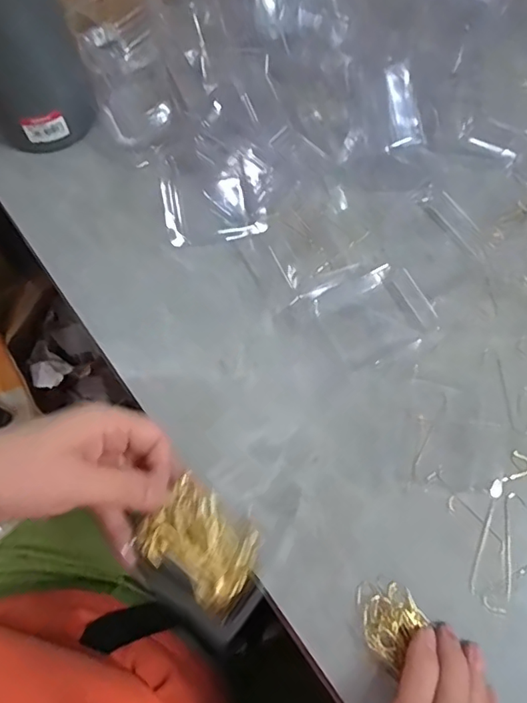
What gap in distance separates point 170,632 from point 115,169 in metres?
0.37

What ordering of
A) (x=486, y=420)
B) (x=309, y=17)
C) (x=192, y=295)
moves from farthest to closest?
1. (x=309, y=17)
2. (x=192, y=295)
3. (x=486, y=420)

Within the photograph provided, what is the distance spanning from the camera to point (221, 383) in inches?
14.53

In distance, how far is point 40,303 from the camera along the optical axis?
679 mm

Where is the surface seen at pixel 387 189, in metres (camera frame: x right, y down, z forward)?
(0.100, -0.131, 0.423)

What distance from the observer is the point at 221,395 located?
1.202 feet

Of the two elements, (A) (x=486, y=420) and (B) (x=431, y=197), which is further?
(B) (x=431, y=197)

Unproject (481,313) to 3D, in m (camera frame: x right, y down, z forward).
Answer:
(0.161, -0.028, 0.386)

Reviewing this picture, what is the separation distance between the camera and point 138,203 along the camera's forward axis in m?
0.42

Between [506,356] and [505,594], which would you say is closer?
[505,594]

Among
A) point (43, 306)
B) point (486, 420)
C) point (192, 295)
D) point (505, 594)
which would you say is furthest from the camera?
point (43, 306)

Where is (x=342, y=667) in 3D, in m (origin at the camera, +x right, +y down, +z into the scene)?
(0.046, 0.185, 0.306)

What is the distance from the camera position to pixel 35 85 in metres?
0.40

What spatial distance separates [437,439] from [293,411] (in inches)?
3.86

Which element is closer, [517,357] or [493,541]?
[493,541]

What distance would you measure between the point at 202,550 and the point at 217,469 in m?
0.06

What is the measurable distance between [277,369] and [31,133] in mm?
272

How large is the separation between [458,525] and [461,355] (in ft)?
0.38

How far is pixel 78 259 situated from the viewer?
1.338 ft

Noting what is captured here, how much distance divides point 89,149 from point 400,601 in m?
0.41

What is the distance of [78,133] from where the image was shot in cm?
43.5

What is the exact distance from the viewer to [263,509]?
1.113ft

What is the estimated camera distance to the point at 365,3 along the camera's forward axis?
45.1cm
